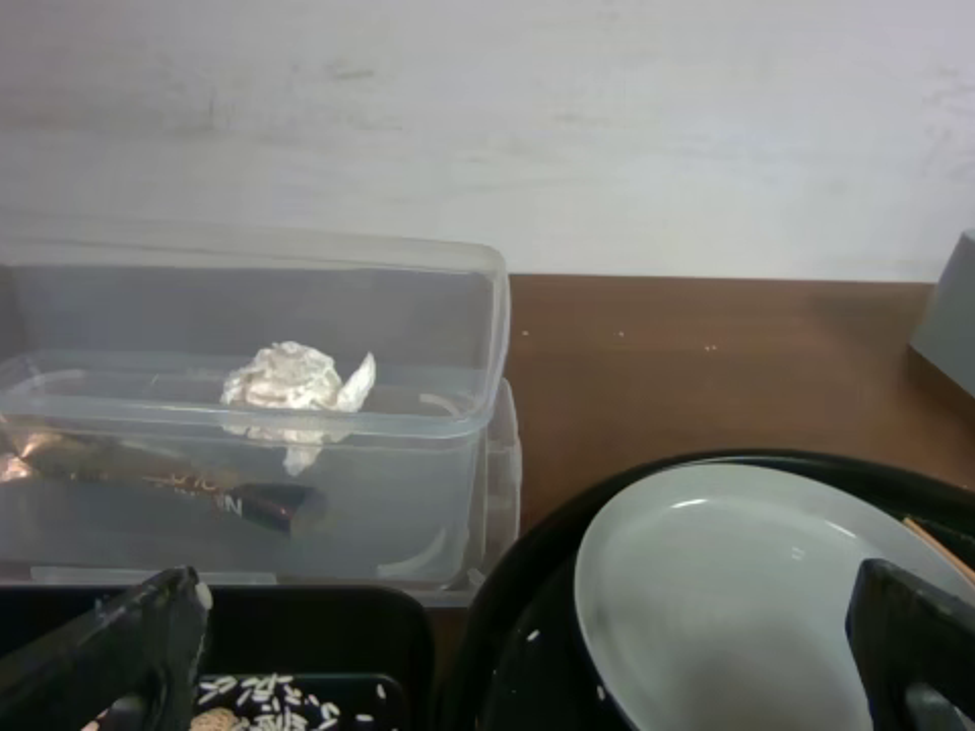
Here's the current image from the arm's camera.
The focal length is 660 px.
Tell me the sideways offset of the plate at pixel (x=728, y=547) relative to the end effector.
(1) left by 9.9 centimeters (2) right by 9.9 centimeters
2
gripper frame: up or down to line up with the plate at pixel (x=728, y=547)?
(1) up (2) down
2
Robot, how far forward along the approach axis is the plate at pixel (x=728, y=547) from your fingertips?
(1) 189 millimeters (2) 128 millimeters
1
